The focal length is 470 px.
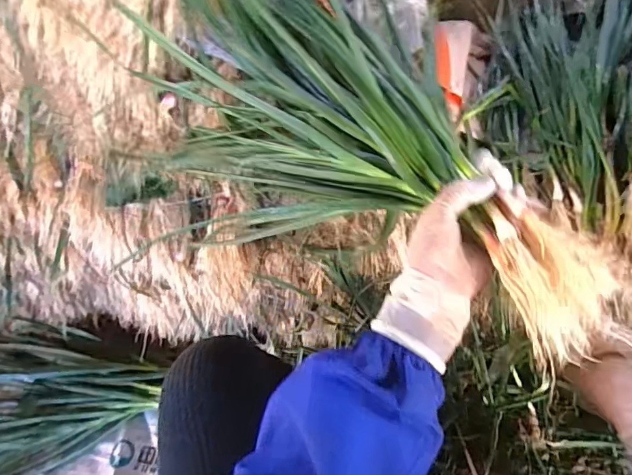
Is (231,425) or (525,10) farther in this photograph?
(525,10)

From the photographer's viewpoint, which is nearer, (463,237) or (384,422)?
(384,422)

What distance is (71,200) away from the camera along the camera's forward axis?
2.225 ft

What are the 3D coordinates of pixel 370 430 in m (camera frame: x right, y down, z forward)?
(0.039, 0.130, 0.321)

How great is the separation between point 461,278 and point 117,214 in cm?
47.3

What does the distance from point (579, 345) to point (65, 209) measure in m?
0.65

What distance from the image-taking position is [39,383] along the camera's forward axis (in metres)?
0.95

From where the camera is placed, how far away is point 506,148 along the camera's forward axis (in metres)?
0.62

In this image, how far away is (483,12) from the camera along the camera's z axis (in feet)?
2.45

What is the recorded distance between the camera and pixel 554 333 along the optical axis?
33.8 cm

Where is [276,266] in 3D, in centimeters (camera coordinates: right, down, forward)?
(-5.2, 4.2, 70.6)

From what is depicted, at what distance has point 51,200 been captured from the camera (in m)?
0.71

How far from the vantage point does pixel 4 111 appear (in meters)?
0.66

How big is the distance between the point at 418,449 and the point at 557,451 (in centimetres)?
40.6

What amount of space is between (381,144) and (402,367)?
0.19 m

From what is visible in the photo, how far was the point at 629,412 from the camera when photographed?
31.2 centimetres

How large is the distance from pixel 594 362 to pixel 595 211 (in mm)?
295

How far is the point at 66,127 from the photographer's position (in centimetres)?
65.7

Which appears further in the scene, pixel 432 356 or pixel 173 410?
pixel 173 410

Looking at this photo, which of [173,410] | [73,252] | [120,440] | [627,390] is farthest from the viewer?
[120,440]

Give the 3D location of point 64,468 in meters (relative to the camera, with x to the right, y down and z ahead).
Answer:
(-0.425, 0.398, 0.906)

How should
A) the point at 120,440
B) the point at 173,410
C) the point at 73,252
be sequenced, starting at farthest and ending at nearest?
1. the point at 120,440
2. the point at 73,252
3. the point at 173,410

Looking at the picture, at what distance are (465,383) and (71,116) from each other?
2.130 feet
